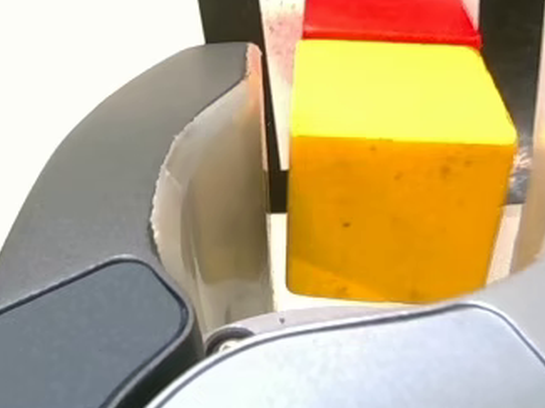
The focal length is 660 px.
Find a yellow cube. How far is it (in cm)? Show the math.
Location: (402, 131)
Edges: (289, 167), (509, 177)
Apparent span = sqrt((509 - 289)^2 + (177 - 167)^2) = 220 px
Physical span ≈ 3.8 cm
Depth = focal length * physical span / apparent span = 660 * 3.8 / 220 = 11.4 cm
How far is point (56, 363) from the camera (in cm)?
6.4
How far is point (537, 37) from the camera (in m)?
0.19
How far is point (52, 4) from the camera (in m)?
0.20
